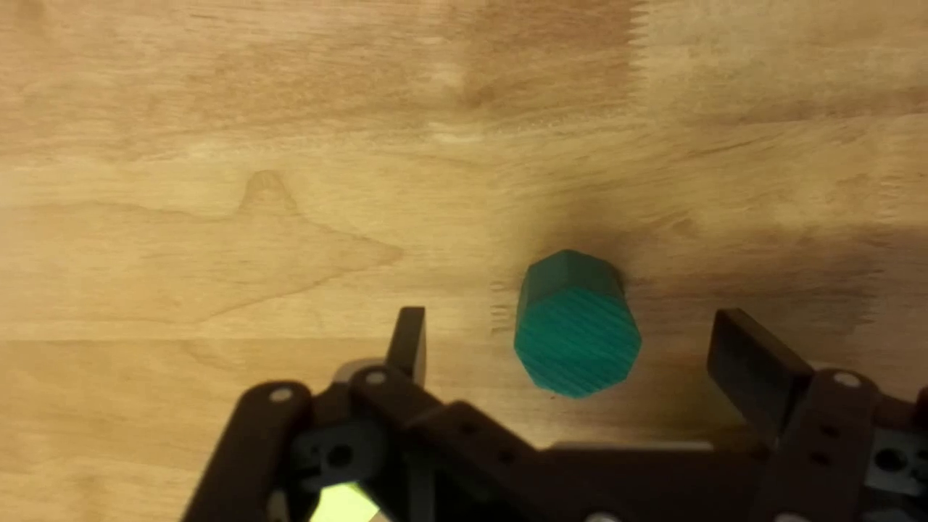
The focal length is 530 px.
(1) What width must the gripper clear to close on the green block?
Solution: 38 mm.
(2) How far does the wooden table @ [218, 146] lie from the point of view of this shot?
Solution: 202 mm.
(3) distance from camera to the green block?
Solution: 166 mm.
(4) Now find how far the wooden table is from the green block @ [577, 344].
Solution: 150 mm.
